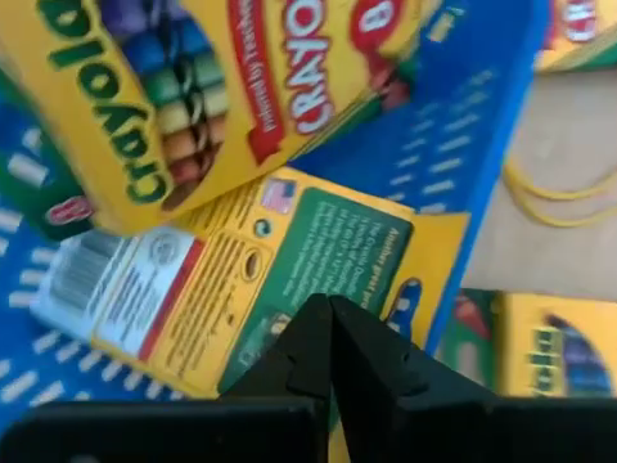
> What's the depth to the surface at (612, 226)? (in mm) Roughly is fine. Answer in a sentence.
From the look of it, the surface at (612, 226) is 157 millimeters from the camera.
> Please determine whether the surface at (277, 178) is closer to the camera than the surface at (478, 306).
Yes.
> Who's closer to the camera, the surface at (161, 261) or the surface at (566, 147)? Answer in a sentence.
When the surface at (161, 261) and the surface at (566, 147) are compared by distance to the camera, the closer is the surface at (161, 261).
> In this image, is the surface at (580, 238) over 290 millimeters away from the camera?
No.
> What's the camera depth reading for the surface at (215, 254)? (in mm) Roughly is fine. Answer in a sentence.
The camera is separated from the surface at (215, 254) by 110 millimeters.
